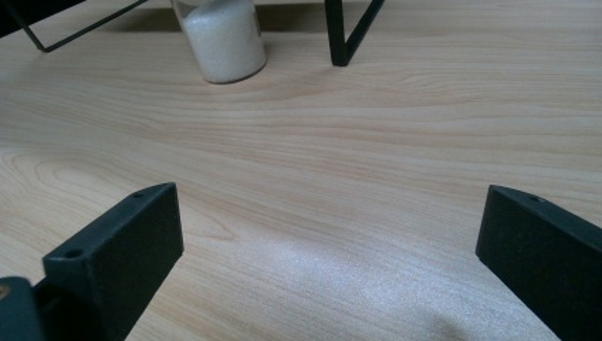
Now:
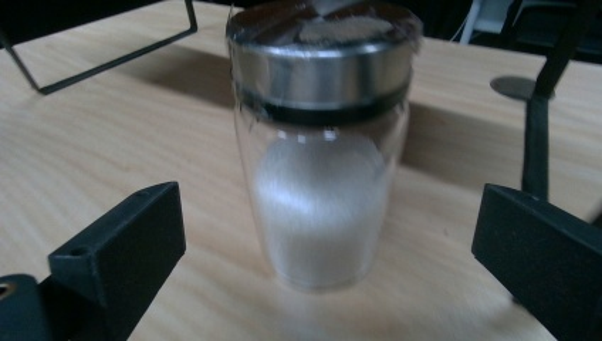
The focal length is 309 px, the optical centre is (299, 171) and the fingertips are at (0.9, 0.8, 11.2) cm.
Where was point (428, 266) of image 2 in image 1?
[293, 64]
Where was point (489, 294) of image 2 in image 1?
[321, 65]
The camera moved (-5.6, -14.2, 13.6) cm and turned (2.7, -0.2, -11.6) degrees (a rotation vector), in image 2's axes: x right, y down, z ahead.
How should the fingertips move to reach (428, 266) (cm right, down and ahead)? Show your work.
Same point in image 1: (293, 64)
Lens distortion: small
With the camera's turn undone = (293, 64) rotated by (-2.7, 0.2, 11.6) degrees = (314, 81)
Parallax in y = 81 − 266 = -185 px
Pixels from centre = 81 − 171 = -90 px
Depth = (focal length × move down − pixels from centre × move ahead) / parallax = (309 × (-14.2) − (-90) × 13.6) / (-185) = (-4387.8 − (-1224)) / (-185) = -3163.8 / (-185) = 17.1 cm
Right of the camera = (x − centre x) × depth / focal length = (428 − 299) × 17.1 / 309 = 7.1 cm
Down from the camera = (y − centre y) × depth / focal length = (266 − 171) × 17.1 / 309 = 5.3 cm
Offset = (right, down, depth) − fingertips = (7.1, 5.3, 17.1) − (0.9, 0.8, 11.2) = (6.2, 4.5, 5.9) cm
Between the fingers? no
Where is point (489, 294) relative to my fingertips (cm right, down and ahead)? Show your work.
Same point in image 1: (321, 65)
Lens distortion: small
With the camera's turn undone = (321, 65) rotated by (-2.7, 0.2, 11.6) degrees = (341, 87)
Parallax in y = 87 − 294 = -207 px
Pixels from centre = 87 − 171 = -84 px
Depth = (focal length × move down − pixels from centre × move ahead) / parallax = (309 × (-14.2) − (-84) × 13.6) / (-207) = (-4387.8 − (-1142.4)) / (-207) = -3245.4 / (-207) = 15.7 cm
Right of the camera = (x − centre x) × depth / focal length = (489 − 299) × 15.7 / 309 = 9.7 cm
Down from the camera = (y − centre y) × depth / focal length = (294 − 171) × 15.7 / 309 = 6.2 cm
Offset = (right, down, depth) − fingertips = (9.7, 6.2, 15.7) − (0.9, 0.8, 11.2) = (8.8, 5.4, 4.5) cm
Between the fingers? no
